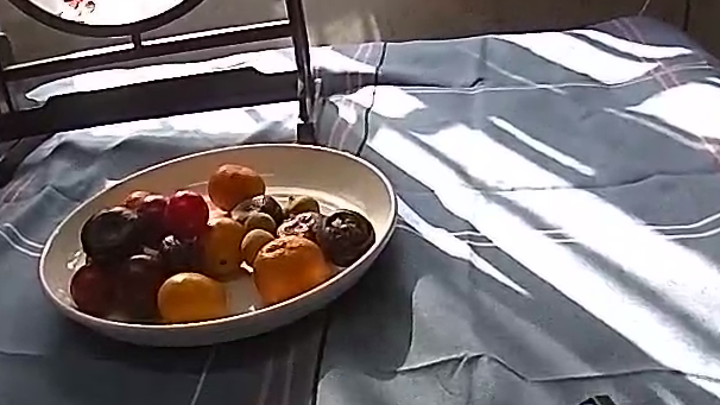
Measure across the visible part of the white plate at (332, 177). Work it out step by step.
Physical size ≈ 25.4 cm
Edge pixels: (42, 281), (396, 211)
Size in the image = √((396 − 42)² + (281 − 211)²) = 361 px
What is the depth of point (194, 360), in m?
0.438
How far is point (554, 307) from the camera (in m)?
0.419
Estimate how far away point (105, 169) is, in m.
0.736
